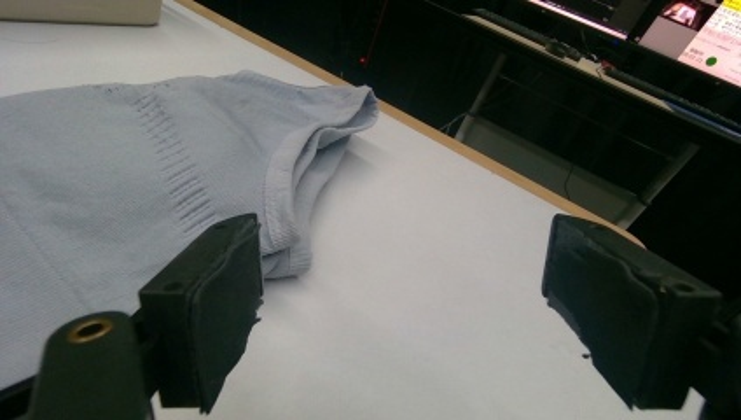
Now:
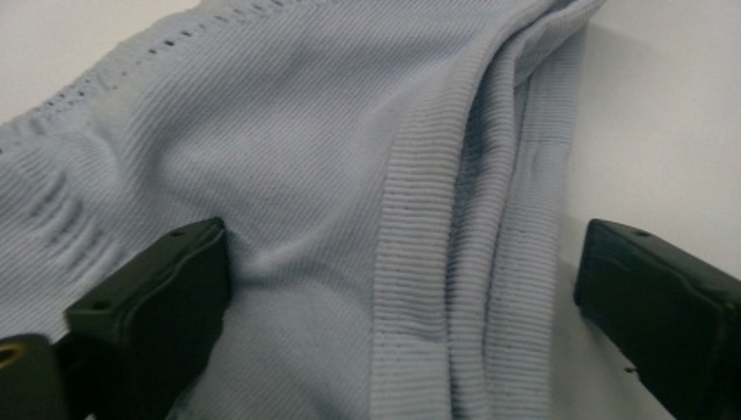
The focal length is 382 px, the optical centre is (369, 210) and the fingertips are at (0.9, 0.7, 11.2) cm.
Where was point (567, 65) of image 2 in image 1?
[332, 152]
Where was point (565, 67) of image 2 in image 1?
[331, 153]
